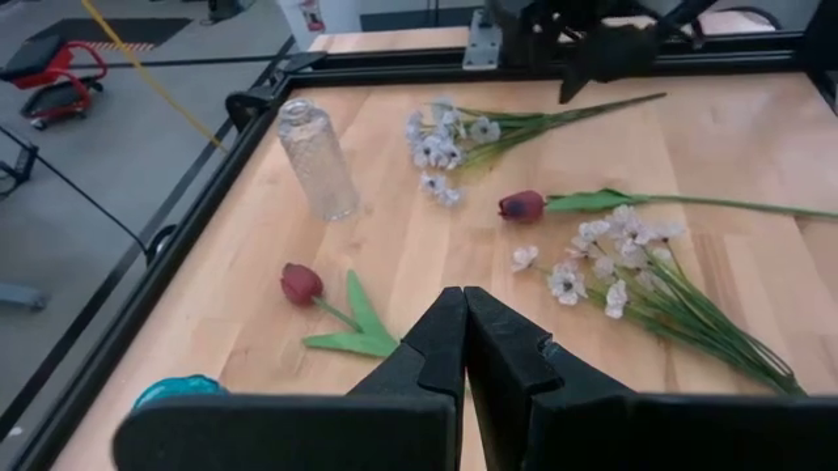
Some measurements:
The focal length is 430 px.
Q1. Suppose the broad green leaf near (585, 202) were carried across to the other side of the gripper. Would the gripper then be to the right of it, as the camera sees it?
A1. yes

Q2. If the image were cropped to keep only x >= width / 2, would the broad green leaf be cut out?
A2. no

